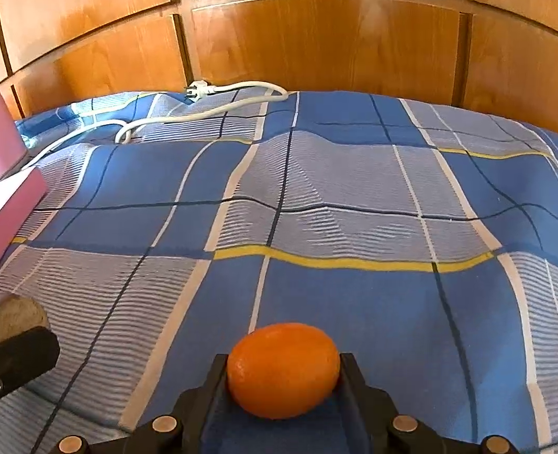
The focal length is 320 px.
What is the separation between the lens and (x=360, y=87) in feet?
1.362

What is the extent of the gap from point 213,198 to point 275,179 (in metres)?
0.049

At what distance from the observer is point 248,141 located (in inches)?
11.70

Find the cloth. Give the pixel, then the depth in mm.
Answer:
[447,236], 180 mm

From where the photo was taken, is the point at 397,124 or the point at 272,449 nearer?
the point at 272,449

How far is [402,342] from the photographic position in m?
0.126

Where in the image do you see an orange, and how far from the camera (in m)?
(284, 369), 0.092 m

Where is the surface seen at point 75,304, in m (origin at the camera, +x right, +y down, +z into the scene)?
(-0.120, 0.041, 0.157)

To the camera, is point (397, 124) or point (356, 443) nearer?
point (356, 443)

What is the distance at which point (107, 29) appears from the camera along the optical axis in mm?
381

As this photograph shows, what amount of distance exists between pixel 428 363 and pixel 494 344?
1.40 inches

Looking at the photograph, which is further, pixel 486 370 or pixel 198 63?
pixel 198 63

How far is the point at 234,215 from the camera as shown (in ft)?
0.693

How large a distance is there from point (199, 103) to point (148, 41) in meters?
0.155

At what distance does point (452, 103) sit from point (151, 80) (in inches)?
17.69

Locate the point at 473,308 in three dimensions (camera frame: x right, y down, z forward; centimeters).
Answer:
(9.6, 3.7, 13.4)

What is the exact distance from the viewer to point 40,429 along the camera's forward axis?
94 mm

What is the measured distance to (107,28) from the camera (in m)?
0.380

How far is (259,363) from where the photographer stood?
94mm
